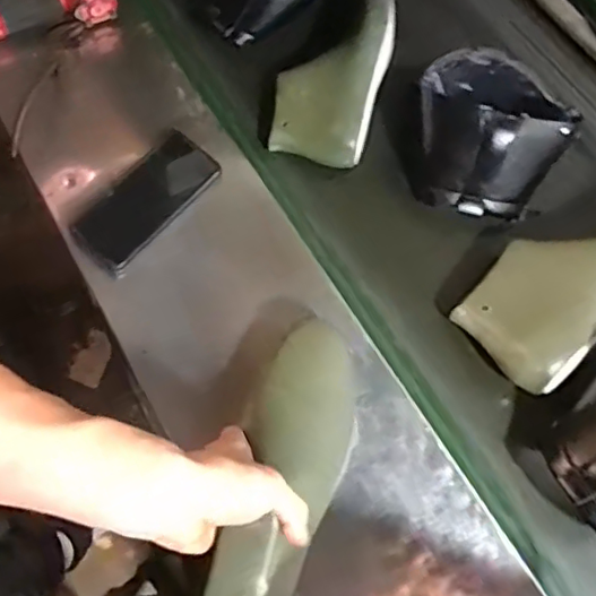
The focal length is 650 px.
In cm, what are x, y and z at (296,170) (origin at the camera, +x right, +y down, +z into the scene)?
(-0.3, -15.6, 78.1)

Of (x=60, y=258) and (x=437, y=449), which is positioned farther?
(x=60, y=258)

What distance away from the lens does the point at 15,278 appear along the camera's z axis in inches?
59.35

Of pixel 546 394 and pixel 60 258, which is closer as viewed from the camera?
pixel 546 394

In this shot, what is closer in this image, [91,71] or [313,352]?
[313,352]

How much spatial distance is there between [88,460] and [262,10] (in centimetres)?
61.5

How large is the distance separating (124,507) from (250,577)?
0.11 meters

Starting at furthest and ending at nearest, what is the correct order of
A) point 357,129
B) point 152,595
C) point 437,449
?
point 152,595
point 357,129
point 437,449

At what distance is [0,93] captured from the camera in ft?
2.85

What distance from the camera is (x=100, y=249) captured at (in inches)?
25.89

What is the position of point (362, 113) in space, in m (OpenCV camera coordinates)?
(0.070, -0.208, 0.724)

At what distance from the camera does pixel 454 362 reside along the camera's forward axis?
0.74m

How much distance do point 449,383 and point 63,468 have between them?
0.45 m

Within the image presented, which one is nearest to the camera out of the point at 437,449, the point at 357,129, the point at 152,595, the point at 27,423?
the point at 27,423

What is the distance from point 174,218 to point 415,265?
0.926ft

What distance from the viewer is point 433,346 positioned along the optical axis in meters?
0.74

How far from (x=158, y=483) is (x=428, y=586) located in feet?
1.37

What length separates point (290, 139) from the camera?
75.9 centimetres

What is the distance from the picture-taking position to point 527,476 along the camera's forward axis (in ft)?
2.38

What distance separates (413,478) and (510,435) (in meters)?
0.14

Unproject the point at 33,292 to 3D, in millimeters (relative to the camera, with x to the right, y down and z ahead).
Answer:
(-666, -14, 1562)

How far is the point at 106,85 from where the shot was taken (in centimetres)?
79.8

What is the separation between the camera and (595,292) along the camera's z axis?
0.68 m
